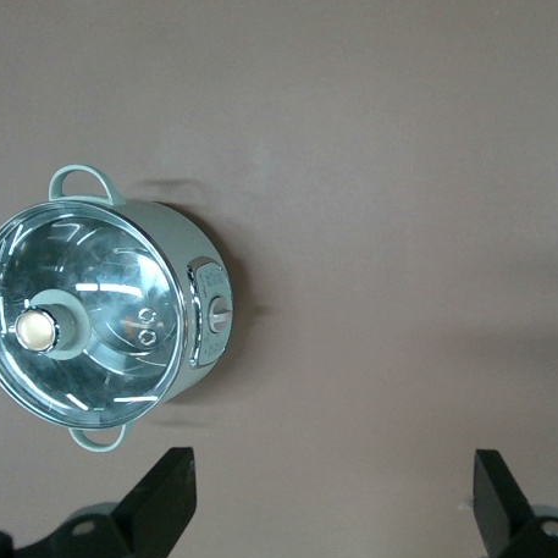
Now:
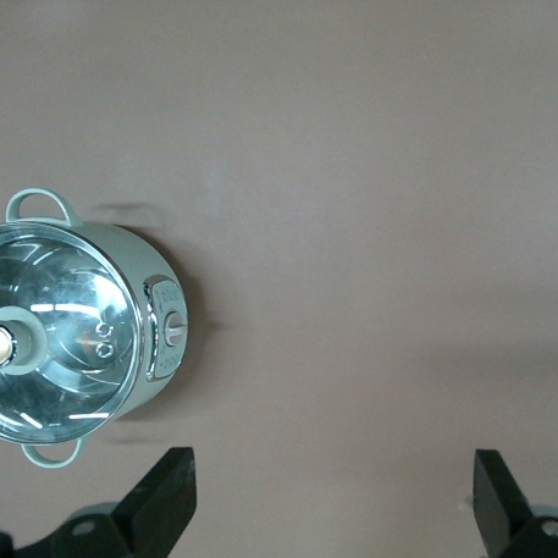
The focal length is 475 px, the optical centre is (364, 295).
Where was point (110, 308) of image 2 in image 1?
[154, 289]
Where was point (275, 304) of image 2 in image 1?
[323, 289]
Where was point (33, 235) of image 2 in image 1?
[75, 214]
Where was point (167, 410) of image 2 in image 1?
[212, 395]
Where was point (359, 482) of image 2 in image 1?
[408, 478]
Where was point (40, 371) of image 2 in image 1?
[88, 353]
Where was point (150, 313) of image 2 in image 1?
[194, 296]
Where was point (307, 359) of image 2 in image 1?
[356, 348]
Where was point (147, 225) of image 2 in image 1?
[191, 203]
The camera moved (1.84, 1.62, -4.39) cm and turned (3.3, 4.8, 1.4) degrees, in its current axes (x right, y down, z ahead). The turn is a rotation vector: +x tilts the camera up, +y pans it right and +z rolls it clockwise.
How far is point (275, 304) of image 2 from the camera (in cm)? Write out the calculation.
In image 1: (323, 289)
Lens distortion: small
With the camera's turn undone = (323, 289) rotated by (-3.3, -4.8, -1.4) degrees = (283, 318)
Disparity in y = 318 − 304 = 14 px
Pixels from centre = 318 − 295 = 23 px
Depth = (focal length × move down − pixels from centre × move ahead) / disparity = (475 × 1.62 − 23 × (-4.39)) / 14 = (769.5 − (-100.97)) / 14 = 870.47 / 14 = 62.2 cm
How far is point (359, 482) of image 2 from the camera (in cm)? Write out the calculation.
In image 1: (408, 478)
Lens distortion: small
With the camera's turn undone = (408, 478) rotated by (-3.3, -4.8, -1.4) degrees = (374, 509)
Disparity in y = 509 − 482 = 27 px
Pixels from centre = 509 − 295 = 214 px
Depth = (focal length × move down − pixels from centre × move ahead) / disparity = (475 × 1.62 − 214 × (-4.39)) / 27 = (769.5 − (-939.46)) / 27 = 1708.96 / 27 = 63.3 cm
